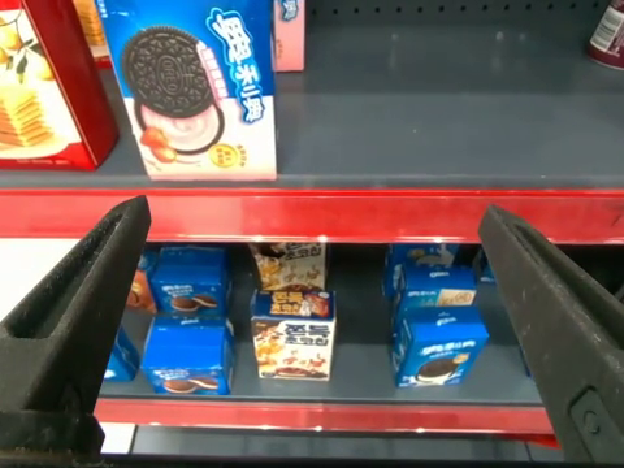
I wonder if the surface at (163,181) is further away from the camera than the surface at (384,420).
No.
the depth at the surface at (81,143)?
207 millimetres.
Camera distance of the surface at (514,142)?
287 millimetres.
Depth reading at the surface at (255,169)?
219 millimetres.
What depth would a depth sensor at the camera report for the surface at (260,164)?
217 millimetres.
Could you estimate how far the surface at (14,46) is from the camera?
174 millimetres.
